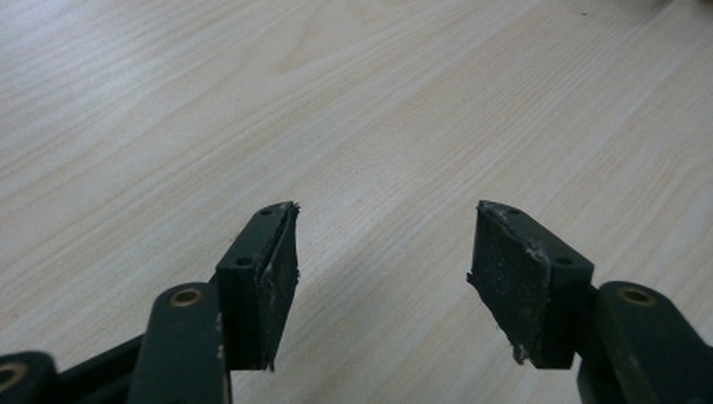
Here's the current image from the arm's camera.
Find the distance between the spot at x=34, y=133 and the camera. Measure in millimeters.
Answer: 150mm
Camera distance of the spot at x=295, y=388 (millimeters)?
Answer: 120mm
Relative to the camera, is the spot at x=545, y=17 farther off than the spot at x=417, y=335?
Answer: yes
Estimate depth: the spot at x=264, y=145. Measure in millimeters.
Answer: 156mm
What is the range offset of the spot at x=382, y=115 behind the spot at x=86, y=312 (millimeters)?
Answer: 44mm
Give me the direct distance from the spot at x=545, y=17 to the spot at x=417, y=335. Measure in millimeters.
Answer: 190mm
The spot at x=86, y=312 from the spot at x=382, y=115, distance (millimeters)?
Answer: 136mm
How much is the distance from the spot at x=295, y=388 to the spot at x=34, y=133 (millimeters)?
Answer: 147mm
